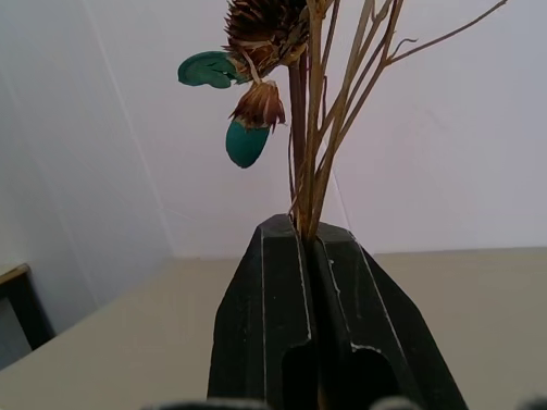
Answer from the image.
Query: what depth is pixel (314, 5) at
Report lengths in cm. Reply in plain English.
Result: Depth: 9 cm.
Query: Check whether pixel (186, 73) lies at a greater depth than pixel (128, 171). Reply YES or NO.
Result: NO
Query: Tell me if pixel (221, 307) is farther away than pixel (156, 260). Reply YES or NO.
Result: NO
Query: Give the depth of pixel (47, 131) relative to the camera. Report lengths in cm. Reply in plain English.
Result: Depth: 96 cm.
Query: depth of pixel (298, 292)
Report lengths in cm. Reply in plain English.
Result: 7 cm from the camera.
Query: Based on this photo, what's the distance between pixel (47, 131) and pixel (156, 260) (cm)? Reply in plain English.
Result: About 39 cm apart.
